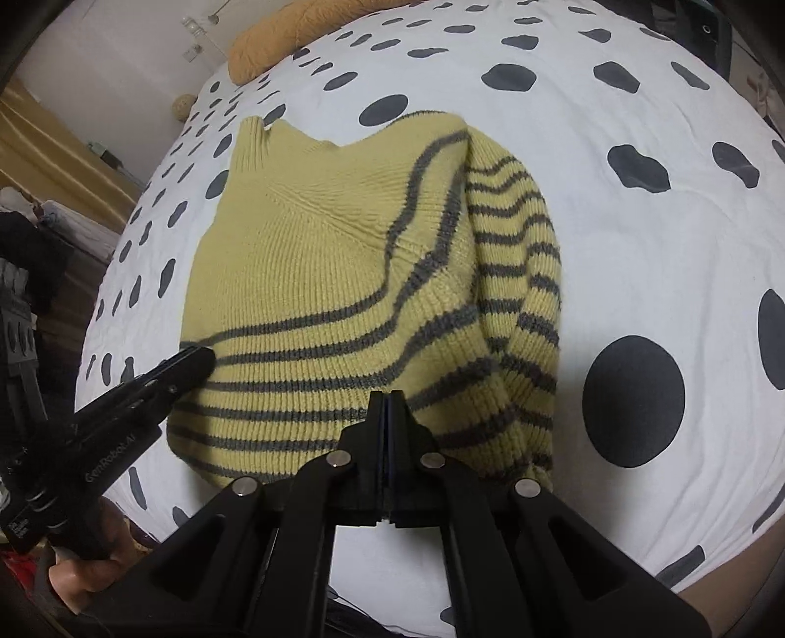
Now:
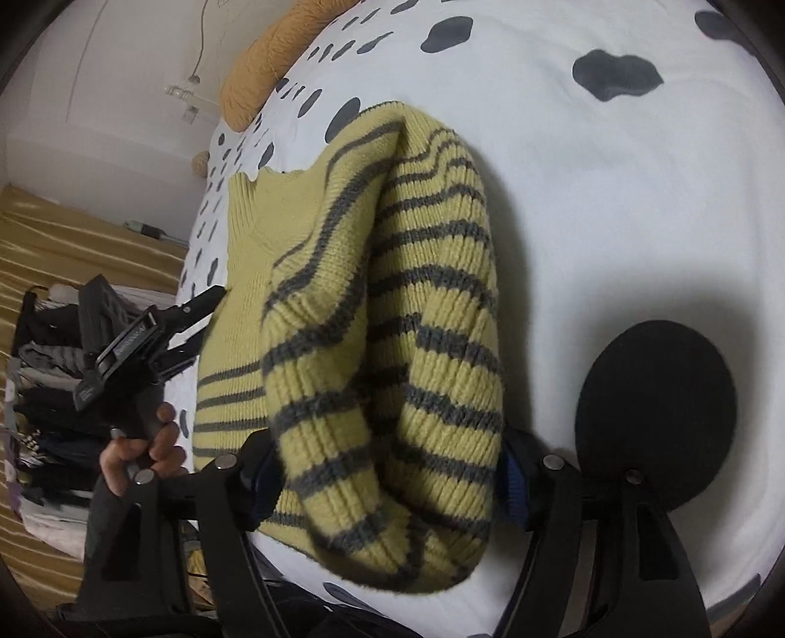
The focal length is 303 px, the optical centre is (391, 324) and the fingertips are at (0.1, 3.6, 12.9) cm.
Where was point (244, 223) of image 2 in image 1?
[251, 167]
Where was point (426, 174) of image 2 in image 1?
[494, 189]
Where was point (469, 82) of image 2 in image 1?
[525, 128]
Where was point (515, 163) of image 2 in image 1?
[557, 207]
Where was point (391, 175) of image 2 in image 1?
[467, 179]
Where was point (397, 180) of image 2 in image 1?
[472, 186]
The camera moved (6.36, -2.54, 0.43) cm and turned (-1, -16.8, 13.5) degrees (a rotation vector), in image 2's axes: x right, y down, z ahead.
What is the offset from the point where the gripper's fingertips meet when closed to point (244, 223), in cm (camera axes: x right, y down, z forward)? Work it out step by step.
Same point in image 1: (251, 167)
Lens distortion: large, but it has little effect on this depth
Corrected for the turn = (251, 167) rotated by (1, 16.8, -13.5) degrees = (318, 200)
Parallax in x = 318 - 244 = 74 px
Pixels from centre = 318 - 391 = -73 px
Depth = (focal length × move right - pixels from centre × move ahead) / parallax = (303 × 6.36 - (-73) × 0.43) / 74 = (1927.08 - (-31.39)) / 74 = 1958.47 / 74 = 26.5 cm
Right of the camera ≈ -14.8 cm
Down from the camera ≈ -10.1 cm
Offset = (right, down, depth) - fingertips = (-14.8, -10.1, 26.5) - (0.1, 3.6, 12.9) = (-14.9, -13.7, 13.6) cm
Between the fingers? no
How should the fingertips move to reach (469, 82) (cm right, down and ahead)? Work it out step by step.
Same point in image 1: (525, 128)
Lens distortion: too large to triangulate
Estimated depth ≈ 14.6 cm
Right of the camera ≈ 5.1 cm
Down from the camera ≈ -15.9 cm
Offset = (right, down, depth) - fingertips = (5.1, -15.9, 14.6) - (0.1, 3.6, 12.9) = (5.0, -19.5, 1.7) cm
Between the fingers? no
